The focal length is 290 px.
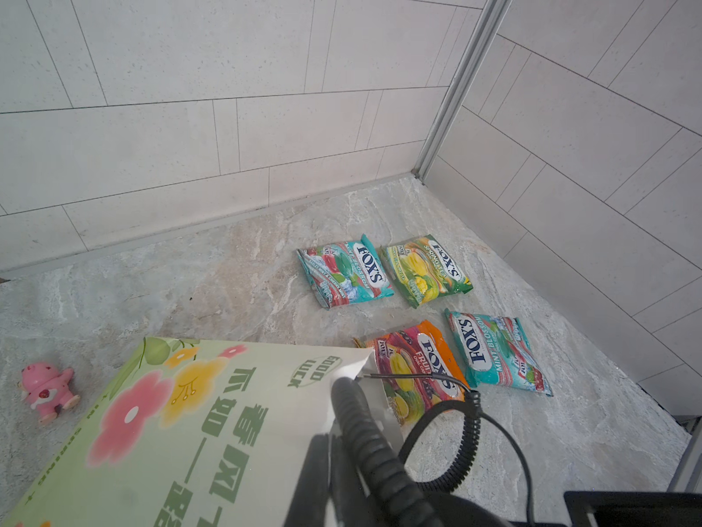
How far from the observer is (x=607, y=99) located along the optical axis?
0.565 meters

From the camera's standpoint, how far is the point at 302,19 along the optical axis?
45.3 centimetres

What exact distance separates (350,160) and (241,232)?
310 millimetres

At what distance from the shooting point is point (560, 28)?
590 millimetres

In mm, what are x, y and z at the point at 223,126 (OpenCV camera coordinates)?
(-213, -210, 479)

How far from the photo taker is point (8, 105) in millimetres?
312

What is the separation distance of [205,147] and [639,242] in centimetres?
77.9

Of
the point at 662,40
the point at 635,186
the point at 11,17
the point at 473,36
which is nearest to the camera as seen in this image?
the point at 11,17

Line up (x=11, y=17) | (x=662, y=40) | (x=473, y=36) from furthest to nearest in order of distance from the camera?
(x=473, y=36), (x=662, y=40), (x=11, y=17)

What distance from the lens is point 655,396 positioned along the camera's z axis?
608 mm

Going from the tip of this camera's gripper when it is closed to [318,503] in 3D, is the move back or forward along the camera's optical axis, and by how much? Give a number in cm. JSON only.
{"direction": "back", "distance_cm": 3.0}

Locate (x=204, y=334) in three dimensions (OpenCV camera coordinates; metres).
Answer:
(-0.216, 0.098, 0.407)

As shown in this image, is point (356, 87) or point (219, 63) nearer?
point (219, 63)

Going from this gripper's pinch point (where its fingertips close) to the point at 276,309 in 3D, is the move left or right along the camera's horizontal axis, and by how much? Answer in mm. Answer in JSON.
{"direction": "left", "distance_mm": 115}

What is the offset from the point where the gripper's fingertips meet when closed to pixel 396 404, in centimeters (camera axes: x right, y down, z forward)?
(6.7, 12.1, 29.8)

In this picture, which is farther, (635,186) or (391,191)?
(391,191)

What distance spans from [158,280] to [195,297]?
68mm

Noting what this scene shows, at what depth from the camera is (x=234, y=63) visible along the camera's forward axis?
17.00 inches

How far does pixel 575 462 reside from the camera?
441 millimetres

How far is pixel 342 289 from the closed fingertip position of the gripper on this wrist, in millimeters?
393

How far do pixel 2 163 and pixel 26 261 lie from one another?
0.514 feet

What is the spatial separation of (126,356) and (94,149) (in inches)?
10.76

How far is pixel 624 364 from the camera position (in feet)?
2.074

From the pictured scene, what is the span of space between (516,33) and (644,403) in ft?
2.249

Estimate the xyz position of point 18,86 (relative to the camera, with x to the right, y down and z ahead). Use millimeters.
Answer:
(-375, -187, 309)

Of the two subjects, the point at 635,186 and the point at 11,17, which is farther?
the point at 635,186

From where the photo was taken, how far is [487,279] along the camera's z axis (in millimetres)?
643
